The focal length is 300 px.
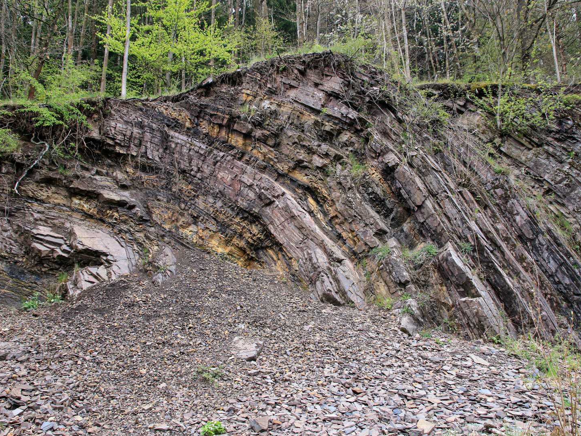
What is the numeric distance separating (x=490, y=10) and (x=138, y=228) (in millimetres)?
15595

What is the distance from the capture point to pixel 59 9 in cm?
1140

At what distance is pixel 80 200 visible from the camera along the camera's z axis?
8.49 m

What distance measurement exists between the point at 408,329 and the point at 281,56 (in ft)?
31.0

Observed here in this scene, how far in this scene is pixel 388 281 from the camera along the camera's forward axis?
6868mm

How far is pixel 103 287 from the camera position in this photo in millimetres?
6877

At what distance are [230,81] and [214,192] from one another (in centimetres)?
405

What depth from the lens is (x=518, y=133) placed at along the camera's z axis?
9773 millimetres

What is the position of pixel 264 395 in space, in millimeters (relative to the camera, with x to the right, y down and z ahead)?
(-351, 2438, 4083)

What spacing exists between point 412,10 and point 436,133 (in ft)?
45.8

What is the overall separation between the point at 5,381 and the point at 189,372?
2.41 meters

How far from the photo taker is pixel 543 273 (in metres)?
6.69

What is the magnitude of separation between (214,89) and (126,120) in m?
2.93

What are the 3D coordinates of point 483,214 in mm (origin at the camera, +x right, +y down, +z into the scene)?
(4935, -90, 7287)

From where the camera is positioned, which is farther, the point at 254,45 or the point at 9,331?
the point at 254,45

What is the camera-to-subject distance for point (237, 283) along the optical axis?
7584 millimetres

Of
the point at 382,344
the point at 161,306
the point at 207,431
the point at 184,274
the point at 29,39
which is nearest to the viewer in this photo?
the point at 207,431

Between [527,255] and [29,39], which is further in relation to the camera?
[29,39]

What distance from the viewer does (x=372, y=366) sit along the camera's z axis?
465 cm

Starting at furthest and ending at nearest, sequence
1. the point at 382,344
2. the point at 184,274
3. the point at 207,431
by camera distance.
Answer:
1. the point at 184,274
2. the point at 382,344
3. the point at 207,431

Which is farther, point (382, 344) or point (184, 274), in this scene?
point (184, 274)

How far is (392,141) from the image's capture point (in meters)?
8.79

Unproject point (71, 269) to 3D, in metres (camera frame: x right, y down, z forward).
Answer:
(-5.34, 1.25, 7.53)
